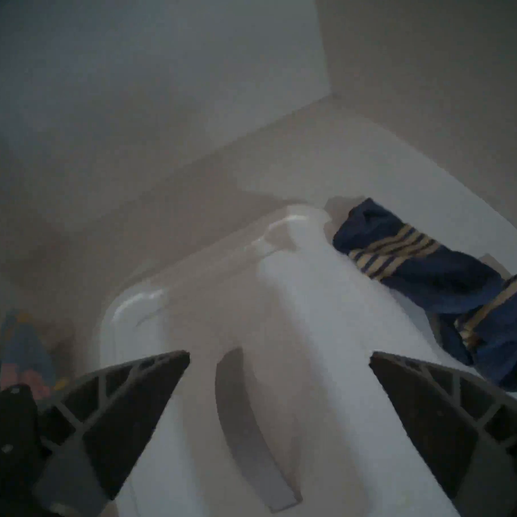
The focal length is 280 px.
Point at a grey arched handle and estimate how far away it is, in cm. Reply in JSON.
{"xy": [254, 433], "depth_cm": 17.7}
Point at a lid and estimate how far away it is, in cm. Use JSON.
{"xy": [317, 314], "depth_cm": 24.8}
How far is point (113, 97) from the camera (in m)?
0.332
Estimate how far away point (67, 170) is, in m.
0.370
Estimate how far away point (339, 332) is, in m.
0.235
